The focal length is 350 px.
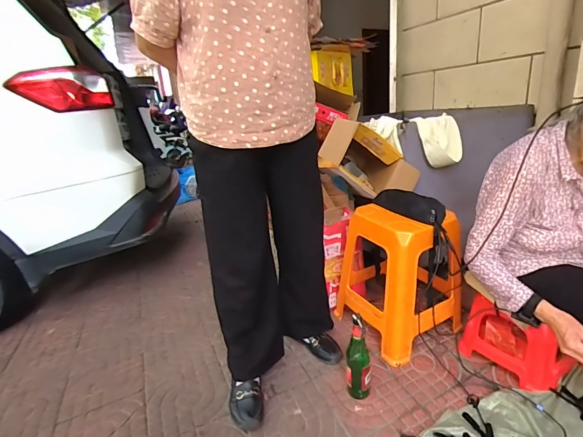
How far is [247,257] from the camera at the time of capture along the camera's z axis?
1028 mm

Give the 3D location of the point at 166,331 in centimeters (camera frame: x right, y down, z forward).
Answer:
(-52.1, 47.2, 150.4)

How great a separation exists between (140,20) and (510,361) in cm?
136.9

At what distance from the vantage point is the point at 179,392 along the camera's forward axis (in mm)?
1122

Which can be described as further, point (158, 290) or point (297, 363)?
point (158, 290)

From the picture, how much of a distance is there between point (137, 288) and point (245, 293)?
1.101 m

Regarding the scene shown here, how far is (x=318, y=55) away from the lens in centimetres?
185.5

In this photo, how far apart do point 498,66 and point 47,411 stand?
7.601ft

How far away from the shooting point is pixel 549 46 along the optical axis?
141.6cm

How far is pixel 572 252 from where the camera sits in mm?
874

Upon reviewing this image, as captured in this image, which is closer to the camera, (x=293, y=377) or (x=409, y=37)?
(x=293, y=377)

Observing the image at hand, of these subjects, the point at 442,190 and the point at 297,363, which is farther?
the point at 442,190

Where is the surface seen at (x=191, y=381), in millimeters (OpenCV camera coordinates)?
(-322, 531, 1163)

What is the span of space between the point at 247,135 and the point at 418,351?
94.0 centimetres

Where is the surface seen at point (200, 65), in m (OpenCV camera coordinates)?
(-0.202, -0.340, 0.795)

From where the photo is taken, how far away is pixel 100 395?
1.165m

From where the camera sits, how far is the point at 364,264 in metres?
1.407

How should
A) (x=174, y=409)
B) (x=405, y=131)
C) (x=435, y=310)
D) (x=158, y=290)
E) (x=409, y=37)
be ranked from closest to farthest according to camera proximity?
(x=174, y=409), (x=435, y=310), (x=405, y=131), (x=158, y=290), (x=409, y=37)

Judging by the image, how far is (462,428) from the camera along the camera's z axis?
896 millimetres

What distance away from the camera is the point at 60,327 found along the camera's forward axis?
5.455 ft

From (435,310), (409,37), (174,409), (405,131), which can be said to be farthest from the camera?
(409,37)

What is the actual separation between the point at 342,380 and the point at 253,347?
315mm

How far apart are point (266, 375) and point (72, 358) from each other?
2.648 feet
